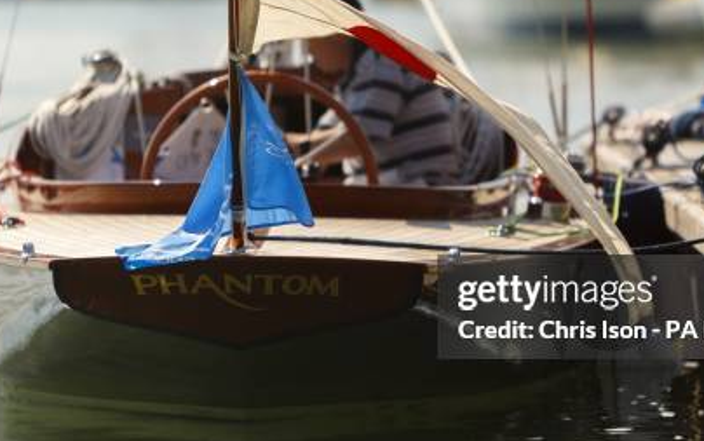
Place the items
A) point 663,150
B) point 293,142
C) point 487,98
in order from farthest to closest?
point 663,150
point 293,142
point 487,98

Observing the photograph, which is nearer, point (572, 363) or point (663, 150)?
point (572, 363)

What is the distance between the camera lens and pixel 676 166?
2163cm

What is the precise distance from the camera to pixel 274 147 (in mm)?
15139

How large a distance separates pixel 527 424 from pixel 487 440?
1.82 feet

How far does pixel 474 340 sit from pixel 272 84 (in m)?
3.66

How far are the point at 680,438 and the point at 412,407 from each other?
3.32 feet

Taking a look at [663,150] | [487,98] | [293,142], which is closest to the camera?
[487,98]

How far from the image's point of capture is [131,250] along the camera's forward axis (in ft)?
50.2

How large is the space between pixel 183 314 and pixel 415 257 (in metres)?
0.79

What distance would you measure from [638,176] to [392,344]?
18.3ft

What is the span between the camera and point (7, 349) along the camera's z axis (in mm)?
17078

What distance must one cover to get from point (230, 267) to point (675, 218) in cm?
418

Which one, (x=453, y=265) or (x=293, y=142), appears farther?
(x=293, y=142)

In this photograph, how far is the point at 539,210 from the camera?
58.2 feet

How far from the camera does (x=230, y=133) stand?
14990 mm

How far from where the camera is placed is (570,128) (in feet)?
124

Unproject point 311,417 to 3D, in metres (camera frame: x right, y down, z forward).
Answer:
(-0.14, 0.66, 16.57)

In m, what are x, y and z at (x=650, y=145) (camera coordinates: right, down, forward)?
(1.32, -0.33, 21.75)

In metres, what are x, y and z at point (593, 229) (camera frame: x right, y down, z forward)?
(0.76, 0.03, 15.38)

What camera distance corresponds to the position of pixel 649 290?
1614cm

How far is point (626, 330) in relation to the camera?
16.6 metres

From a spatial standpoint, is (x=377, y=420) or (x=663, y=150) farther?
(x=663, y=150)
